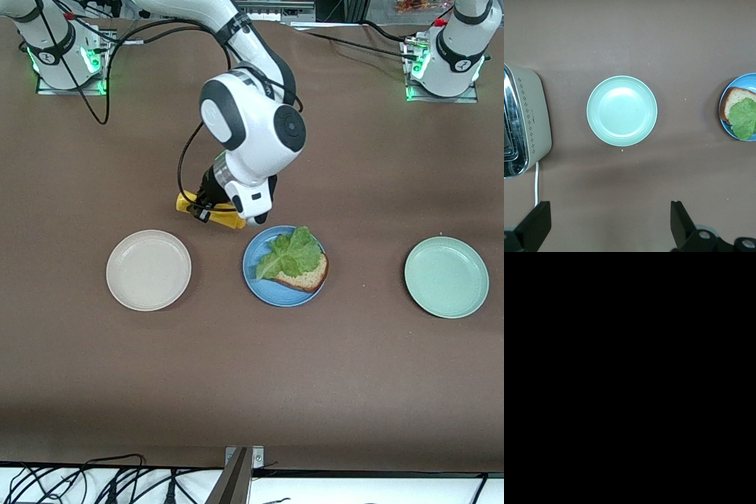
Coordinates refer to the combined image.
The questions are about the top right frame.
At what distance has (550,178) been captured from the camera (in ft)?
1.995

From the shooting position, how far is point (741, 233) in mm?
680

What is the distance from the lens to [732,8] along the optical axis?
57.7 centimetres

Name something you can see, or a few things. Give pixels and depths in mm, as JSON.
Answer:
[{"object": "pale green plate", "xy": [622, 110], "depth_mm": 588}]

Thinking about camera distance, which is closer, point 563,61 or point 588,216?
point 563,61

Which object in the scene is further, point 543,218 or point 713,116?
point 713,116

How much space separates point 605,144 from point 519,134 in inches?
9.91

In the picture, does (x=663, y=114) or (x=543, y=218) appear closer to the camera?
(x=543, y=218)

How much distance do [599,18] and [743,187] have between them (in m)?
0.672

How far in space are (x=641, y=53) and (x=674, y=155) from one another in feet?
1.043

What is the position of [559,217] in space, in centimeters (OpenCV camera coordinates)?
(-22.2, 28.7, 62.7)

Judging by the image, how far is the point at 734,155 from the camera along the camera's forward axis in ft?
2.095

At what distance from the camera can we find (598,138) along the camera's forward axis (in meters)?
0.602

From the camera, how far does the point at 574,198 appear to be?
62.2 cm

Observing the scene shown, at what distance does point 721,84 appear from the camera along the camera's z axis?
0.605m

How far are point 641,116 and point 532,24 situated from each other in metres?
0.392

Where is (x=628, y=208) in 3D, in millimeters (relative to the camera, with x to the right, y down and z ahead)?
(-4, 262, 639)

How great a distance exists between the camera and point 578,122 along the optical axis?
23.25 inches
